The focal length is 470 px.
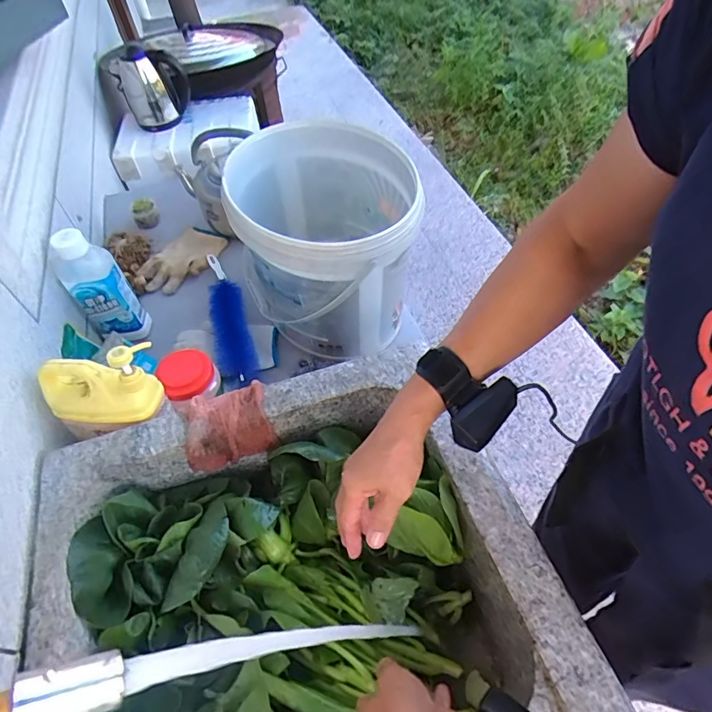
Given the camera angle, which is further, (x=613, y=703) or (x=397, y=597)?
(x=397, y=597)

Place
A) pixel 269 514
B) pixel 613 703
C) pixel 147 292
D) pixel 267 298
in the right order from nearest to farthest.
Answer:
pixel 613 703 < pixel 269 514 < pixel 267 298 < pixel 147 292

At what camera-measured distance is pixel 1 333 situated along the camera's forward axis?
1.958 ft

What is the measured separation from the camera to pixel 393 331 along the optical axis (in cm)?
85.7

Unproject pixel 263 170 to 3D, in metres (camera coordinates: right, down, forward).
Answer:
(-0.175, -0.349, 0.884)

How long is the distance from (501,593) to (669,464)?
0.943 feet

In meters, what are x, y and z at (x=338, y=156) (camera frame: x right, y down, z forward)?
(-0.034, -0.398, 0.937)

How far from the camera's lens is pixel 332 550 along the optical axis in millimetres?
625

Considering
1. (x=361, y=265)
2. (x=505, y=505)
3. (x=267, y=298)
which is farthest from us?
(x=267, y=298)

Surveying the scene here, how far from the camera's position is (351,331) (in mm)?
777

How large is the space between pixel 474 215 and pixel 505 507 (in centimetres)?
181.4

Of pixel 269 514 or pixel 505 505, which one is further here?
pixel 269 514

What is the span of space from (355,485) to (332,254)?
1.126 feet

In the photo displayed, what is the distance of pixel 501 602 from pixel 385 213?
2.291 ft

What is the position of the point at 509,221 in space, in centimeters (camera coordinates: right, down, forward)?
(81.5, -71.5, 248.9)

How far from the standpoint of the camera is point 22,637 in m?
0.474

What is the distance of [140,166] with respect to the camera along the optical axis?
1.415m

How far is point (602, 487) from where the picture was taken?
18.45 inches

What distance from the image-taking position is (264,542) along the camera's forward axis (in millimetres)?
608

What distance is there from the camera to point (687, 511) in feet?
0.973

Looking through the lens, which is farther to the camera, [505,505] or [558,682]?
[505,505]

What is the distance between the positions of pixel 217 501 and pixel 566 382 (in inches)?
48.82

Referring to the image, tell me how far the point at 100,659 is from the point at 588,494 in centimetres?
48.7
